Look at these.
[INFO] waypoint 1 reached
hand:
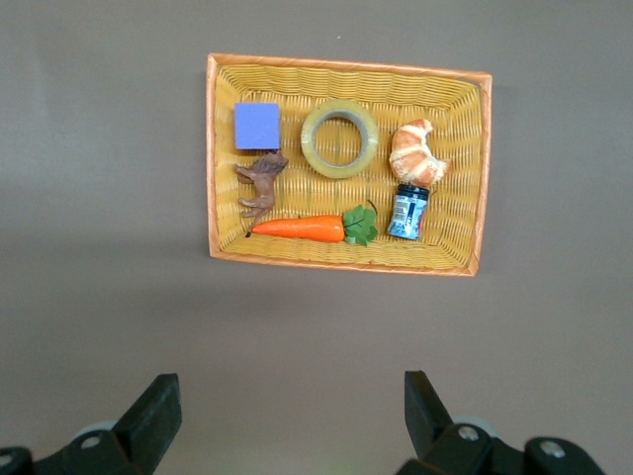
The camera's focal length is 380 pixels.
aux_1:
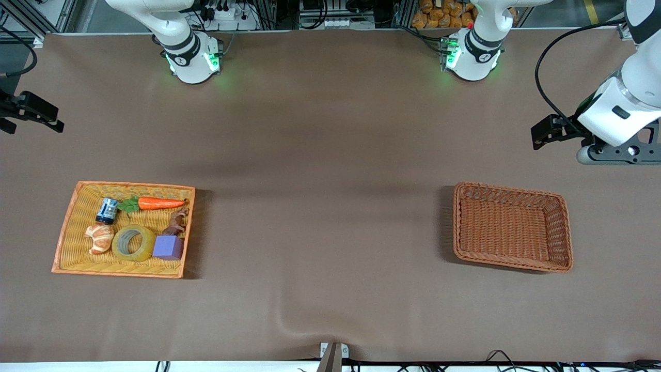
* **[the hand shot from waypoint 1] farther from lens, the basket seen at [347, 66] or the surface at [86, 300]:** surface at [86, 300]
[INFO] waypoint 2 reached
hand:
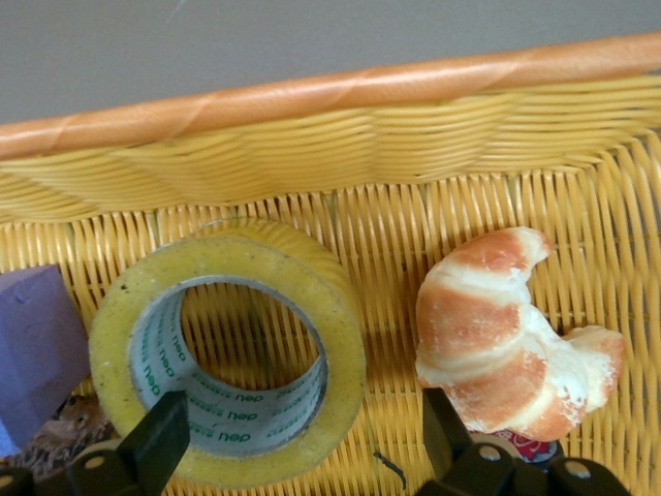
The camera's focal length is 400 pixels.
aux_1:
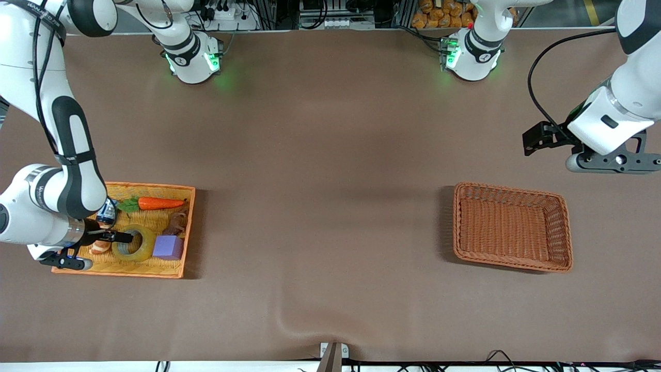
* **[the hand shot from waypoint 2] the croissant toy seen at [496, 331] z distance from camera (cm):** 15.8
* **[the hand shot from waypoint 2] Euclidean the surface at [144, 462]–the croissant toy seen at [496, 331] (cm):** 13.1
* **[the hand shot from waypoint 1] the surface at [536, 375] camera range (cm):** 64.8
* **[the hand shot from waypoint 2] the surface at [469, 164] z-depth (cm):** 17.3
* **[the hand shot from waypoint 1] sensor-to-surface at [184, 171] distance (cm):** 60.1
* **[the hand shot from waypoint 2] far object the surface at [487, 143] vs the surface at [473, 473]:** surface at [487, 143]
